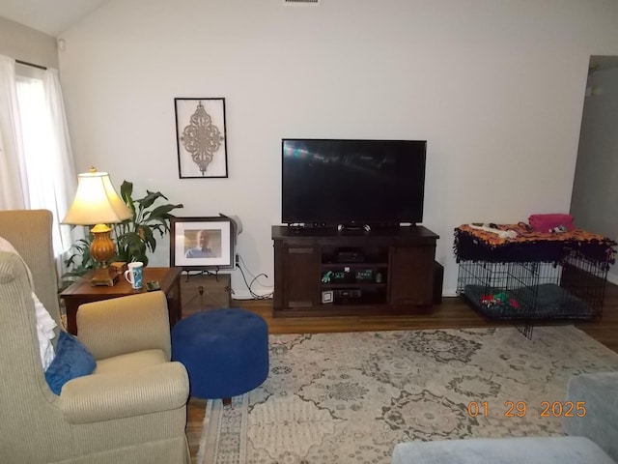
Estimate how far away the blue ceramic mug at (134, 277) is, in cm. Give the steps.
Opposite edges: (135, 261), (135, 290)
Real span ≈ 16.7 cm
Span in pixels = 290 - 261 = 29 px
Focal length ≈ 450 px
Distance = focal length · real span / span in pixels = 450 · 16.7 / 29 = 259.1 cm
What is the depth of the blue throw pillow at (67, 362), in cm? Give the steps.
Opposite edges: (46, 382), (91, 353)
Real span ≈ 22.1 cm
Span in pixels = √((91 - 46)² + (382 - 353)²) = 54 px
Distance = focal length · real span / span in pixels = 450 · 22.1 / 54 = 184.2 cm
